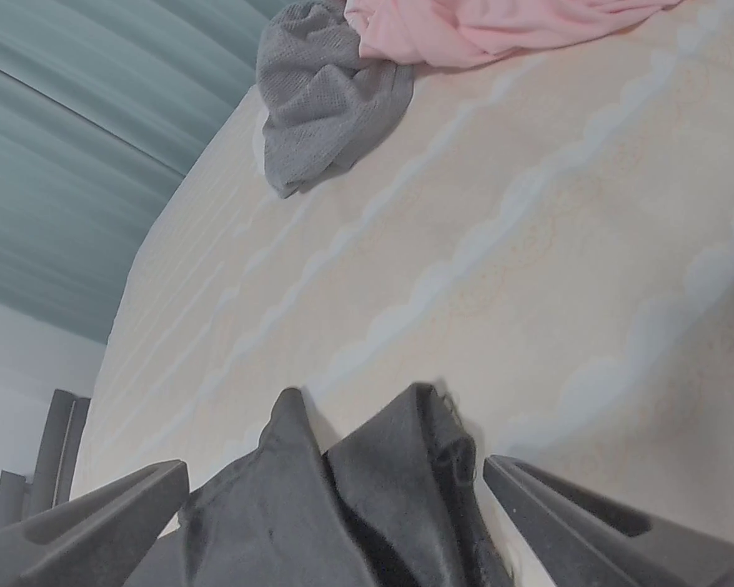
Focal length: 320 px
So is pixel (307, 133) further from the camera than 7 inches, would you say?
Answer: yes
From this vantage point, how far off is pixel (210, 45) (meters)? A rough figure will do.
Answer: 0.99
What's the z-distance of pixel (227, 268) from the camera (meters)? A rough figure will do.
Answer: 0.33
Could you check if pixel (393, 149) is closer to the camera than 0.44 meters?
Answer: yes
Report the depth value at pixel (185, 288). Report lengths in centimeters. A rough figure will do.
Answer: 42
